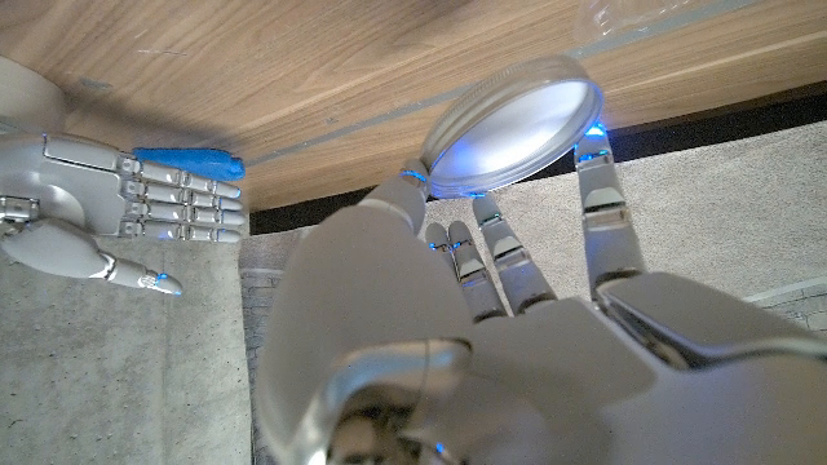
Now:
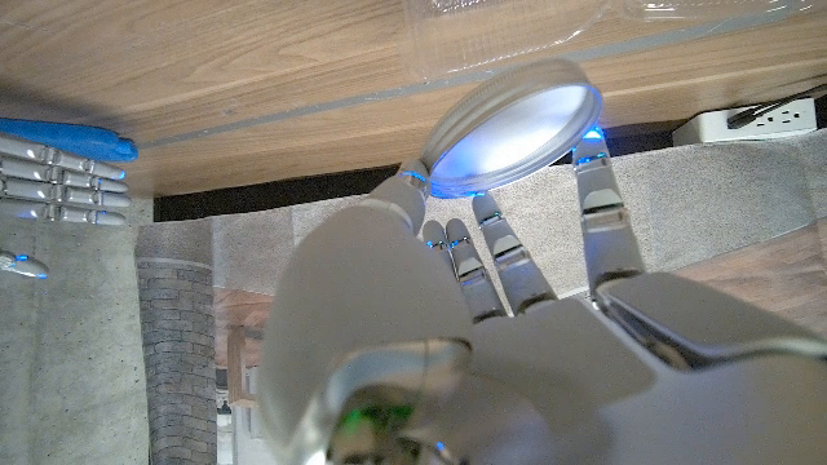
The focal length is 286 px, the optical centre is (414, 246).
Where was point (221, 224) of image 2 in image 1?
[310, 234]
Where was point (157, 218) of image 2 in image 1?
[253, 232]
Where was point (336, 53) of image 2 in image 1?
[457, 34]
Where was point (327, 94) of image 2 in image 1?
[433, 88]
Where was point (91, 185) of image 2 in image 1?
[213, 204]
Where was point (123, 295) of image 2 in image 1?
[228, 302]
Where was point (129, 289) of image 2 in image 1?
[232, 297]
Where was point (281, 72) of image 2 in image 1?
[391, 68]
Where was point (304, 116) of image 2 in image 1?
[402, 117]
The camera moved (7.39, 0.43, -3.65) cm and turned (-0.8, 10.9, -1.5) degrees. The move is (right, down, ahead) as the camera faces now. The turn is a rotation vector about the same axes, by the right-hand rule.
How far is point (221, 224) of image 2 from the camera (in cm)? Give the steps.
Same point in image 1: (310, 234)
Lens distortion: small
Without the rotation = (310, 234) rotated by (0.8, -10.9, 1.5) degrees = (243, 225)
Disparity in x = 243 - 221 = 22 px
Pixels from centre = 243 - 414 = -171 px
Depth = (focal length × move right - pixels from centre × move ahead) / disparity = (286 × 7.39 - (-171) × (-3.65)) / 22 = (2113.54 - 624.15) / 22 = 1489.39 / 22 = 67.7 cm
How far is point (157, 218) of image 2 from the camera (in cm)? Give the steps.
Same point in image 1: (253, 232)
Lens distortion: small
Without the rotation = (253, 232) rotated by (0.8, -10.9, 1.5) degrees = (172, 220)
Disparity in x = 172 - 157 = 15 px
Pixels from centre = 172 - 414 = -242 px
Depth = (focal length × move right - pixels from centre × move ahead) / disparity = (286 × 7.39 - (-242) × (-3.65)) / 15 = (2113.54 - 883.3) / 15 = 1230.24 / 15 = 82.0 cm
